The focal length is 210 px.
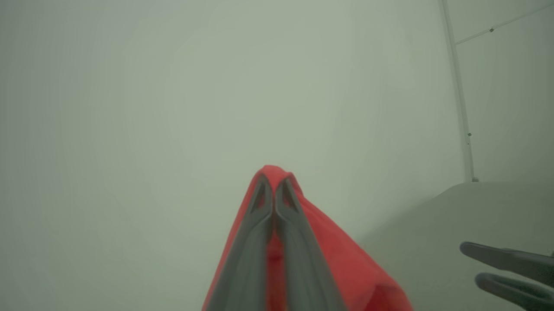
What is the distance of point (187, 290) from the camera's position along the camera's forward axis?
0.54 m

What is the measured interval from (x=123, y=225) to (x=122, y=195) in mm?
70

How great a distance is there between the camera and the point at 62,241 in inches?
16.47

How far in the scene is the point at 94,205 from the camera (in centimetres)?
44.4

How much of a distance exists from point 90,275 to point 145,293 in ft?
0.42

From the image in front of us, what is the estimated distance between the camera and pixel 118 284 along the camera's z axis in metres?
0.47

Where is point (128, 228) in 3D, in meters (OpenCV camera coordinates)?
(-0.333, 0.179, 0.477)

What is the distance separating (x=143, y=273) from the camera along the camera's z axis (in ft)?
1.62

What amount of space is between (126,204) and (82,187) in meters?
0.09

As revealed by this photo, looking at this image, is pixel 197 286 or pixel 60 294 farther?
pixel 197 286

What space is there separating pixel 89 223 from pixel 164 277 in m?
0.21

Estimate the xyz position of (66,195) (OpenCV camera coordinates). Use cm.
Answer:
(-42.8, 9.2, 42.1)

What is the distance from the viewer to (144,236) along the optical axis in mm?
491

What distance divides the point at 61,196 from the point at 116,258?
177 mm

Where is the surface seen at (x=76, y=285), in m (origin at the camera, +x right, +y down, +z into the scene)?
(-0.423, 0.290, 0.429)

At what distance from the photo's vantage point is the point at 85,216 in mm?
438

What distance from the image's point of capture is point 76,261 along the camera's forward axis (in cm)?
43.1

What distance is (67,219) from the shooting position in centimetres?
42.3

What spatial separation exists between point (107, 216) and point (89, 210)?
1.43 inches
